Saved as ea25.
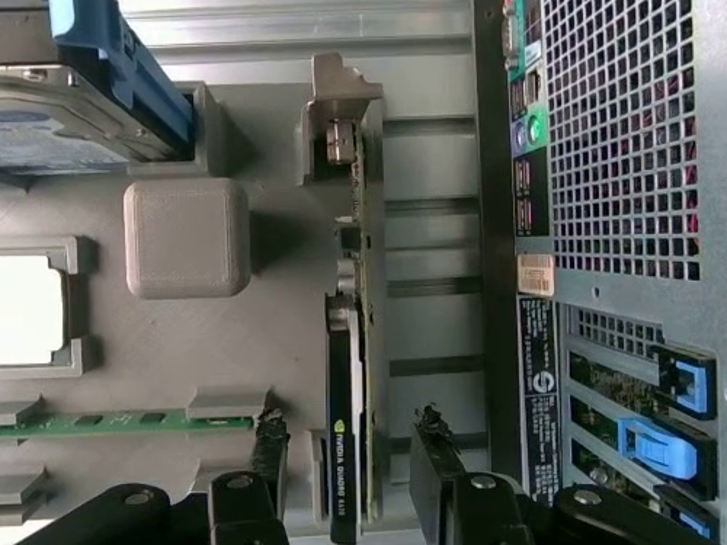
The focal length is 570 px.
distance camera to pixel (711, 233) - 14.5 cm
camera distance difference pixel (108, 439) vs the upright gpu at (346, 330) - 6.5 cm
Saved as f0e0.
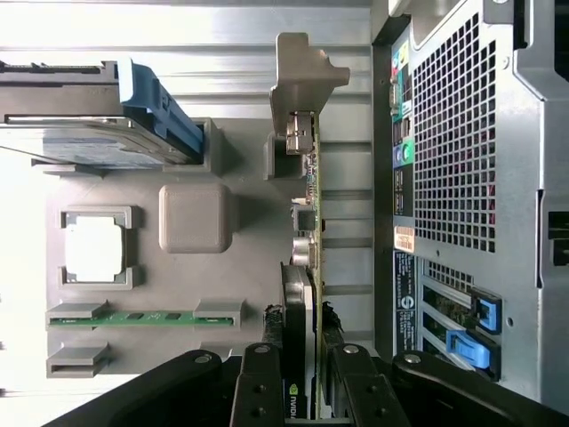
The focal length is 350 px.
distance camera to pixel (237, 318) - 26.2 cm
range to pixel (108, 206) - 27.2 cm
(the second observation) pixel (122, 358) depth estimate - 28.4 cm
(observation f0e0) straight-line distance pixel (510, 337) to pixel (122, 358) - 27.4 cm
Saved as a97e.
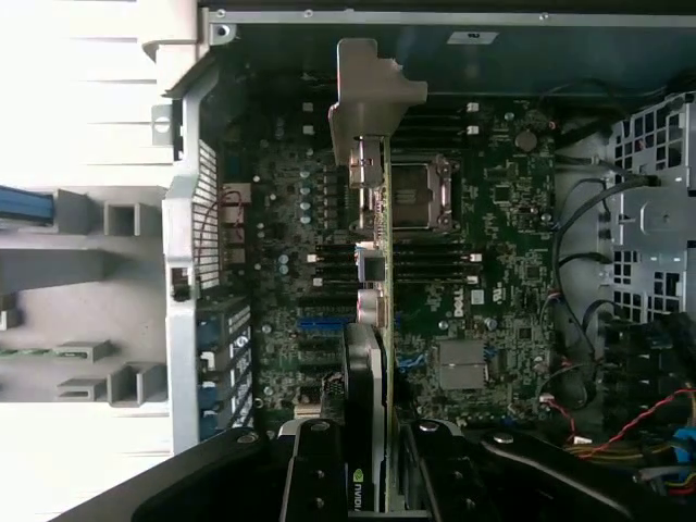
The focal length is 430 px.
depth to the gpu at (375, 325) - 15.5 cm
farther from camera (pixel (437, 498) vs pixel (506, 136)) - Pixel (506, 136)
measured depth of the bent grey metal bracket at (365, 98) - 12.5 cm
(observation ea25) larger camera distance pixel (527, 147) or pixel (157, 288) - Pixel (527, 147)
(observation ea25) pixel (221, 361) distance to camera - 27.5 cm
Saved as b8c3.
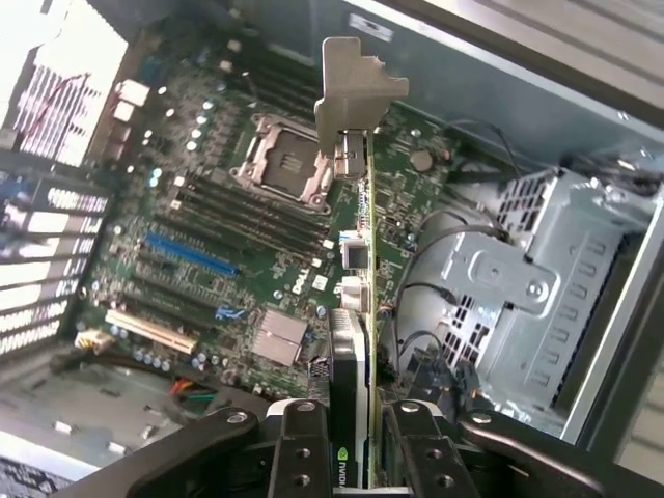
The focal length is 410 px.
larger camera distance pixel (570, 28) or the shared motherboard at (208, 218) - The shared motherboard at (208, 218)
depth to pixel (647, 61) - 25.9 cm
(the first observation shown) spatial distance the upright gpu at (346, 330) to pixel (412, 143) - 12.0 cm
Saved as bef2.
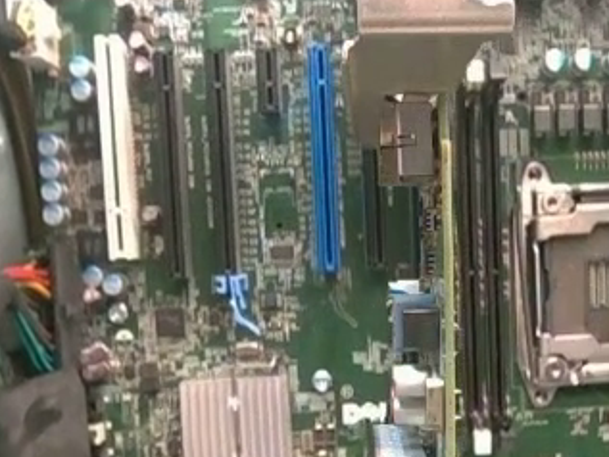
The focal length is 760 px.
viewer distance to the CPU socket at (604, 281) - 31.0 cm
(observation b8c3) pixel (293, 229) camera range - 39.0 cm
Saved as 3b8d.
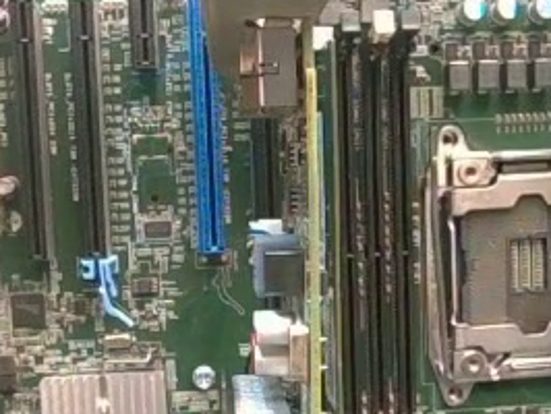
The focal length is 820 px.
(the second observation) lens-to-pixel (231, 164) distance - 28.3 cm
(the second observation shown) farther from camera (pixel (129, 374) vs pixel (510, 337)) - Pixel (129, 374)
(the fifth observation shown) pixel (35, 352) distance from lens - 28.7 cm
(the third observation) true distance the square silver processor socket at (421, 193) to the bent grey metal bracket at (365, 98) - 27.9 cm
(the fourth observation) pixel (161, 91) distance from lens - 38.1 cm
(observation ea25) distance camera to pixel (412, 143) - 28.5 cm
